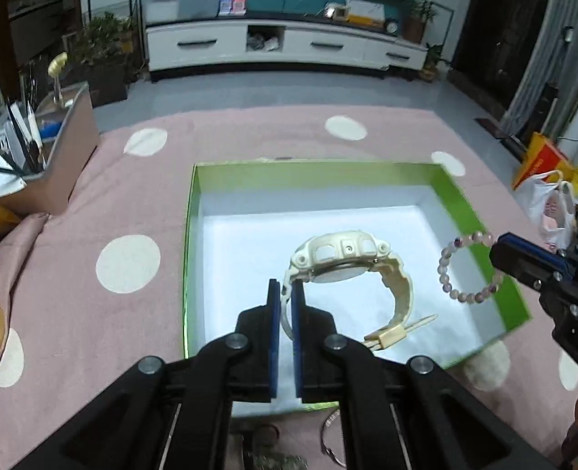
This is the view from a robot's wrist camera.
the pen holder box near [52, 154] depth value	23 centimeters
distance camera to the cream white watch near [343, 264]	12 centimeters
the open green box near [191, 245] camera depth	20 centimeters
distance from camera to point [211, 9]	116 centimeters
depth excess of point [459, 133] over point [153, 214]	120 centimeters
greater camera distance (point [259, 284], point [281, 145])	point [281, 145]
